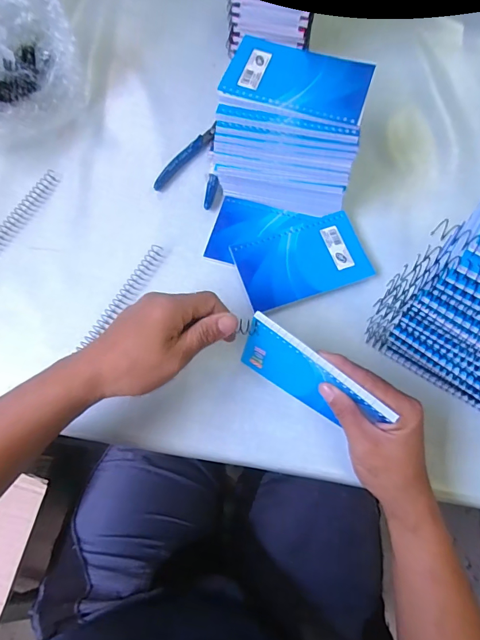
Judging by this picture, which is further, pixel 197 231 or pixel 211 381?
pixel 197 231

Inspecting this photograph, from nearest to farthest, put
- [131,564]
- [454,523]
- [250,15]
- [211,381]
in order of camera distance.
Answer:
[211,381]
[131,564]
[250,15]
[454,523]

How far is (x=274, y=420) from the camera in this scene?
14.04 inches

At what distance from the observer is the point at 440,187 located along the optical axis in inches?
16.61

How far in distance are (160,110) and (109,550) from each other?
524 millimetres

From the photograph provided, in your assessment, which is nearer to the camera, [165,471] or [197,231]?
[197,231]

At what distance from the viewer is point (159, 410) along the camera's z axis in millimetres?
357

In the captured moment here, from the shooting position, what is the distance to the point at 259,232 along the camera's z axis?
418 millimetres

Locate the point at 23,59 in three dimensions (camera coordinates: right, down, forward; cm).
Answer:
(-26.0, -31.3, 46.5)

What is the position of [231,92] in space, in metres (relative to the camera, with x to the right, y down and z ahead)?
(-0.008, -0.209, 0.355)

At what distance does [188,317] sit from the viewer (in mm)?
293

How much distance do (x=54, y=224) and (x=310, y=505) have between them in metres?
0.437

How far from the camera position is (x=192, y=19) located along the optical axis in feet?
1.829

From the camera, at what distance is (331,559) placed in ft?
1.380

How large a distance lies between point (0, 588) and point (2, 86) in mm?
564

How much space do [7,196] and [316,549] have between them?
52.5cm

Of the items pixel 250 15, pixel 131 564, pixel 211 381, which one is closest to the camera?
pixel 211 381

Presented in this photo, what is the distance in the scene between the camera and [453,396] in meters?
0.358

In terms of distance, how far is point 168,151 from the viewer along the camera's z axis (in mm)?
468

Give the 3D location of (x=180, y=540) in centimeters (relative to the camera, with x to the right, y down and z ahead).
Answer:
(-6.8, 24.9, 43.7)

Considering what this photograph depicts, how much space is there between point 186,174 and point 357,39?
33.7 cm

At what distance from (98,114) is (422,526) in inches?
21.51

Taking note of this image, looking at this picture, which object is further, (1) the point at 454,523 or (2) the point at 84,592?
(1) the point at 454,523
